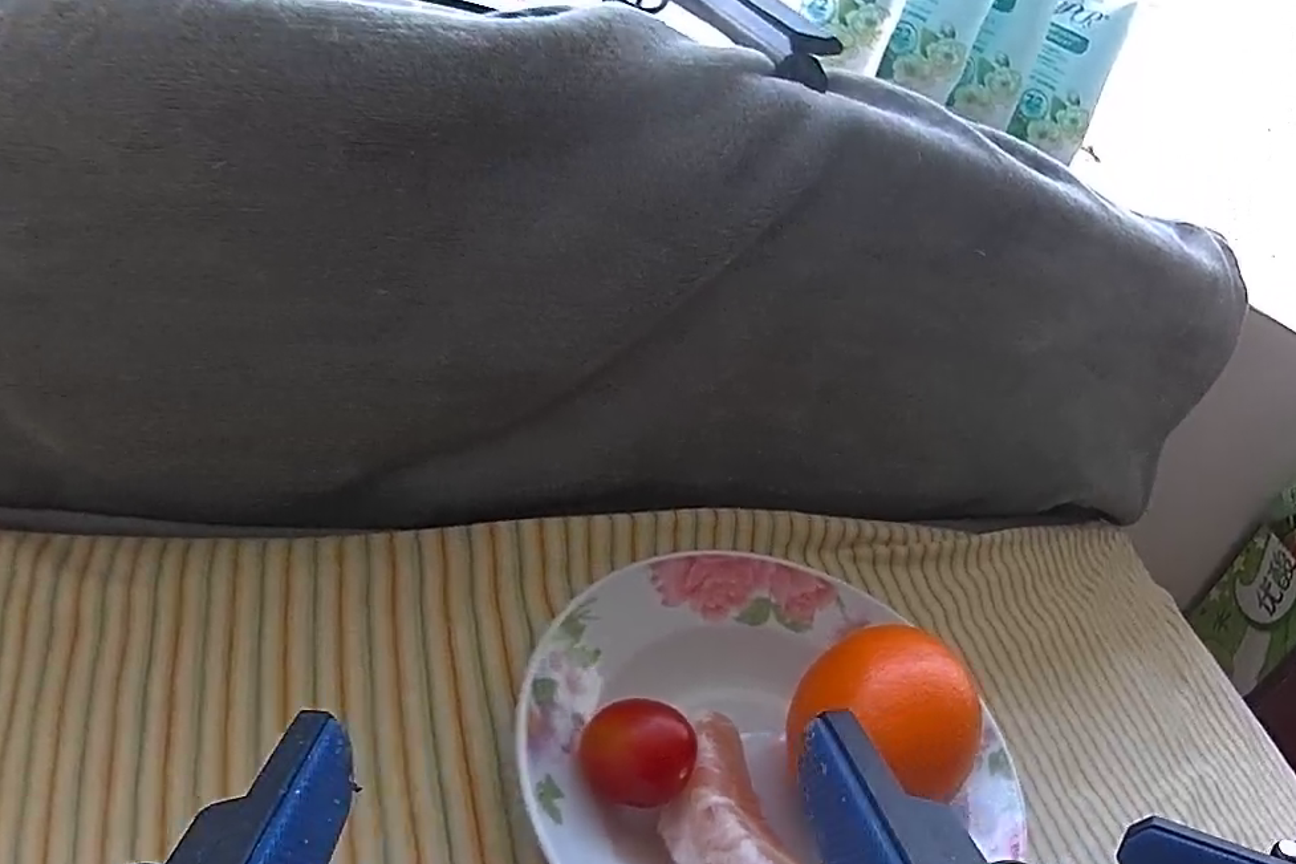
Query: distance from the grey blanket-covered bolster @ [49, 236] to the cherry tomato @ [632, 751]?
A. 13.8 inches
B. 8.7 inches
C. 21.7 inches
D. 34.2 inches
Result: B
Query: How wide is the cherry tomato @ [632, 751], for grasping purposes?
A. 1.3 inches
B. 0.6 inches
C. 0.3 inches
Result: A
